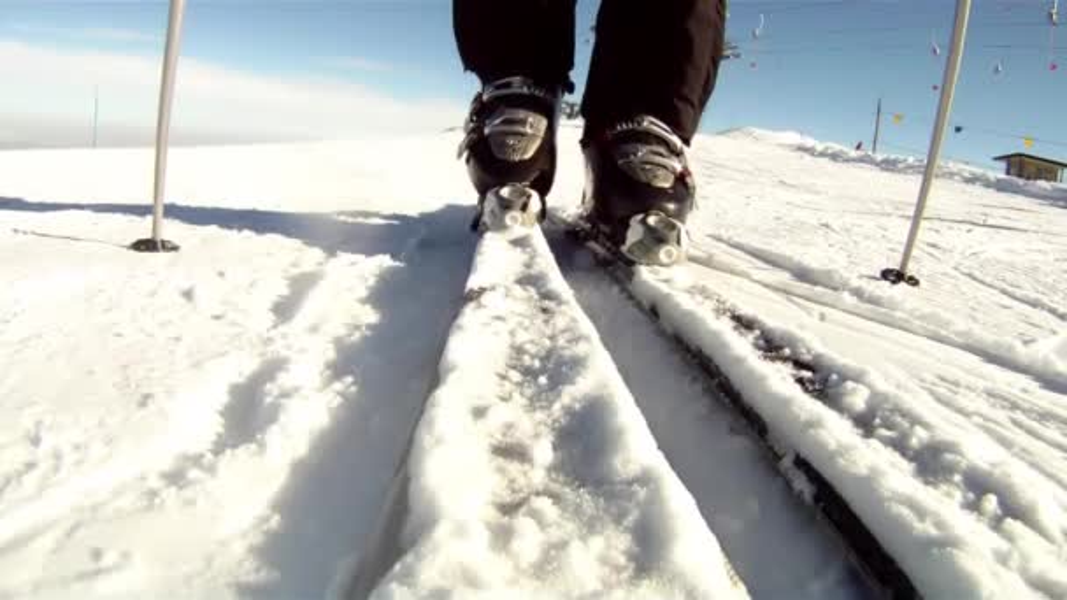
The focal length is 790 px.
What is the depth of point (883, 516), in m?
0.533
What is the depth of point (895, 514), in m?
0.531
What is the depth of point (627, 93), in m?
1.194
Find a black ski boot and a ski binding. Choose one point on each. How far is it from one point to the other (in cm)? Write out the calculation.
Black ski boot: pixel (511, 151), depth ≈ 121.7 cm
Ski binding: pixel (508, 209), depth ≈ 116.5 cm
Gap in the image plane ≈ 9.5 cm
Depth gap = 121.7 − 116.5 = 5.2 cm
Distance = √(gap in the image plane² + depth gap²) = √(9.5² + 5.2²) = 10.8 cm
